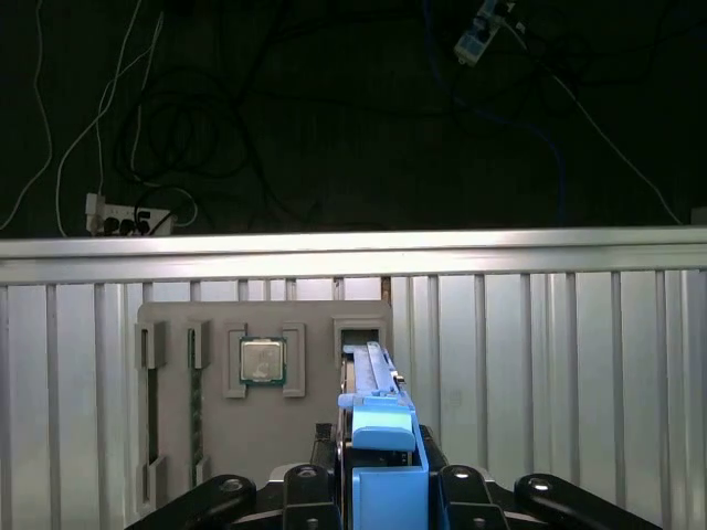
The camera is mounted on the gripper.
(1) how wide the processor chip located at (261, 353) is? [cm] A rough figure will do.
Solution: 3 centimetres
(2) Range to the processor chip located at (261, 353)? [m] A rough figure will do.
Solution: 0.34 metres
